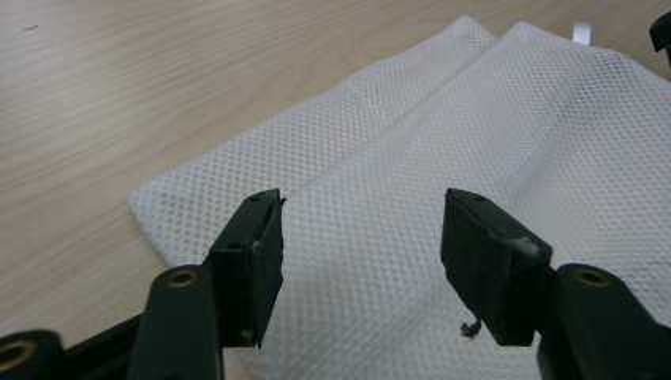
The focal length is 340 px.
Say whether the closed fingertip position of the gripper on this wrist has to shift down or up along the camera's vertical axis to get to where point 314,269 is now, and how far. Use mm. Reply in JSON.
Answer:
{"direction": "down", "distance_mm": 29}

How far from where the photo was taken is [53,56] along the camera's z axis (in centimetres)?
21.4

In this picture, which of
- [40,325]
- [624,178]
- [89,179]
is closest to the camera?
[40,325]

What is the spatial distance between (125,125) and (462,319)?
7.92 inches

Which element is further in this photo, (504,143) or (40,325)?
(504,143)

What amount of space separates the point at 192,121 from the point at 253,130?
3.6 cm

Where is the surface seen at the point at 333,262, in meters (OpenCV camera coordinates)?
(-0.001, 0.034, 0.162)

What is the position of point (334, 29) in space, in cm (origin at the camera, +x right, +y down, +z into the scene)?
(-0.1, -13.1, 27.9)

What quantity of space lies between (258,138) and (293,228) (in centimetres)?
6.2

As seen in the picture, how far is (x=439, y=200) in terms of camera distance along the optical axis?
7.54 inches

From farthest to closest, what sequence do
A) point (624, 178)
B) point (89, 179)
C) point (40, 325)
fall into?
point (624, 178) → point (89, 179) → point (40, 325)

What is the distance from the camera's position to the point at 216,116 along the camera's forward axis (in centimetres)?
20.4

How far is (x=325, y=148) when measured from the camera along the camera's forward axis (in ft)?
0.663

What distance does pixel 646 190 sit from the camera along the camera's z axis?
20.5cm

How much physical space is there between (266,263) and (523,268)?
56 mm

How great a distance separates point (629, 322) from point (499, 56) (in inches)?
10.98

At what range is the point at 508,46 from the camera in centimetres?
28.7

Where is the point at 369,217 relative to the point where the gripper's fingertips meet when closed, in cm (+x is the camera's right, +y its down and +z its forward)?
(0.8, 0.7, 6.5)

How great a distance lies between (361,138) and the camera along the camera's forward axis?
0.210 meters

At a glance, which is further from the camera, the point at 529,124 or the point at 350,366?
the point at 529,124

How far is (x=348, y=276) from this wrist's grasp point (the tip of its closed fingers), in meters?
0.056

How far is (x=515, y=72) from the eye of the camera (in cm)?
26.8

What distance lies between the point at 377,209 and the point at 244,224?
110 millimetres

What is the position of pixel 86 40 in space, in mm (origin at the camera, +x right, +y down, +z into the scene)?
(-166, -100, 227)

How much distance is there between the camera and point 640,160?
0.214 metres

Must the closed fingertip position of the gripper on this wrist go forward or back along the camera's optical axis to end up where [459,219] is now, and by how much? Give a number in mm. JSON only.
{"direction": "back", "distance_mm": 25}

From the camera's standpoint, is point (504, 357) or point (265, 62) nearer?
point (504, 357)
